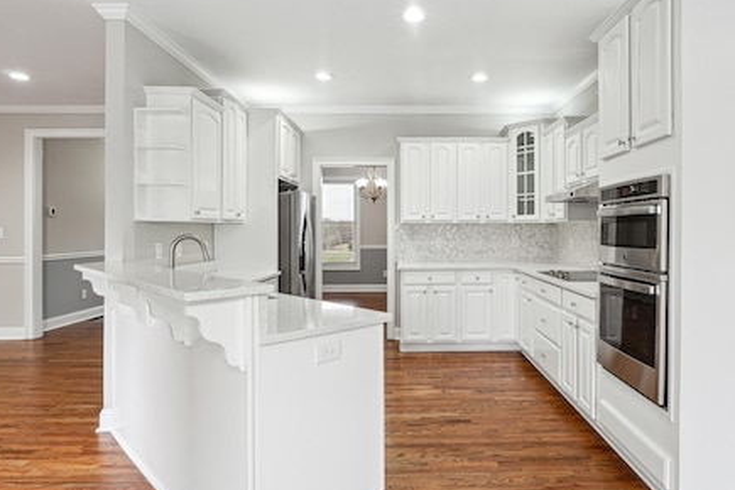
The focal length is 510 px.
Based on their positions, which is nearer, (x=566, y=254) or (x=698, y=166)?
(x=698, y=166)

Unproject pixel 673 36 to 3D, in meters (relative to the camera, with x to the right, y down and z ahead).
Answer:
(1.27, -0.86, 2.00)

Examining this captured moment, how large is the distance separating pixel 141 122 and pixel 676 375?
3.43 meters

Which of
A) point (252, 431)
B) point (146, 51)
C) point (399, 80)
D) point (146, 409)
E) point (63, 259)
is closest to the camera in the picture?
point (252, 431)

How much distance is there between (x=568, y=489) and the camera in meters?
2.41

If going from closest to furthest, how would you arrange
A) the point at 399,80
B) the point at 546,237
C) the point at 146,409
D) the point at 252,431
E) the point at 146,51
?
the point at 252,431 → the point at 146,409 → the point at 146,51 → the point at 399,80 → the point at 546,237

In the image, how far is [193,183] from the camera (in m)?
3.73

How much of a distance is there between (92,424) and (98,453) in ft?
1.76

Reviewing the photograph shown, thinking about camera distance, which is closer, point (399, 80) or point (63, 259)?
point (399, 80)

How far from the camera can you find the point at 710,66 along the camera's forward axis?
1953mm

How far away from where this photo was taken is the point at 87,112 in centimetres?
631

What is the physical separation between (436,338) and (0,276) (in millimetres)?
5104

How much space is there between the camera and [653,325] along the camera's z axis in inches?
84.6

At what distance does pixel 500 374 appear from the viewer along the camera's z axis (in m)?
4.37

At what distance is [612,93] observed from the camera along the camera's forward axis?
2.57m

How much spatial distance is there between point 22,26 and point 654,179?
4.29 m

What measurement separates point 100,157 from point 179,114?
4914 mm

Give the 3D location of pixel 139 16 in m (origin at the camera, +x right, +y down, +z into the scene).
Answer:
(-1.48, -1.51, 3.52)

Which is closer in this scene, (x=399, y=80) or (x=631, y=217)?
(x=631, y=217)

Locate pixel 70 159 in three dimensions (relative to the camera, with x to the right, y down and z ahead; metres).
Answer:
(-3.95, -1.15, 7.29)

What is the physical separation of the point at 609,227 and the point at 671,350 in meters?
0.79

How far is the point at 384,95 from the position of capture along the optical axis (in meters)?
5.36

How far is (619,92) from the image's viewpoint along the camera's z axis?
2.47m
